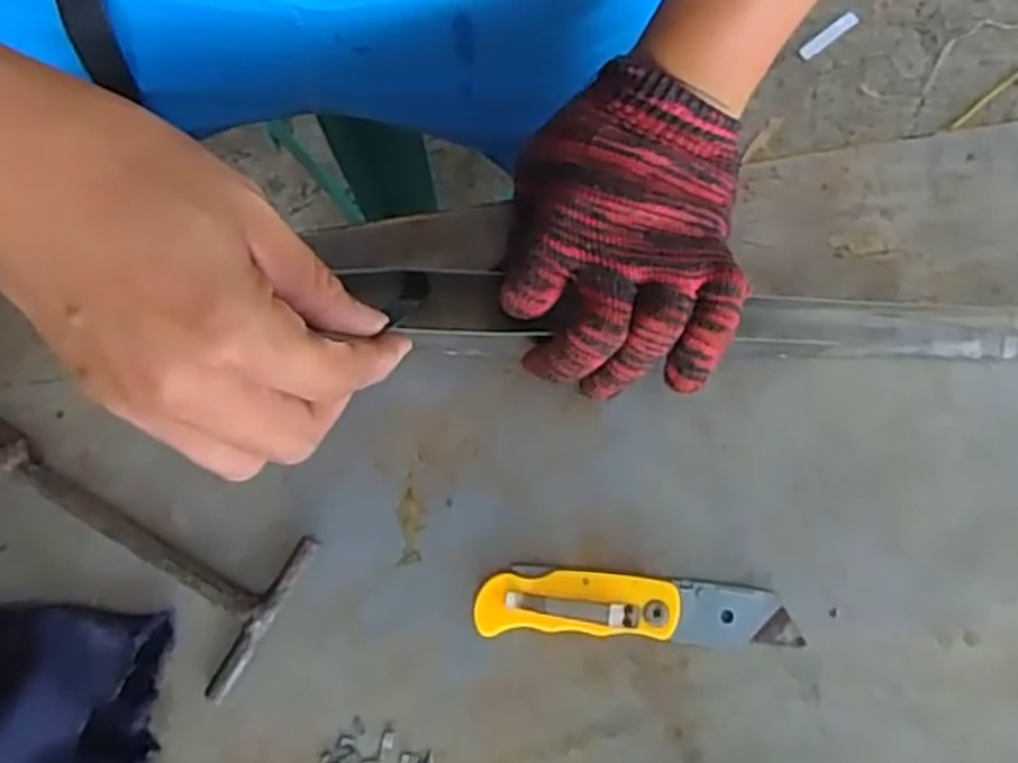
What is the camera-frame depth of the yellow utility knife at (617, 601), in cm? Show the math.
Opposite edges: (473, 599), (788, 612)
Real size across the view ≈ 14.1 cm
Size in pixels = √((788 − 473)² + (612 − 599)²) = 315 px
Focal length ≈ 890 px
Depth = focal length × real size ÷ size in pixels = 890 × 14.1 ÷ 315 = 39.8 cm
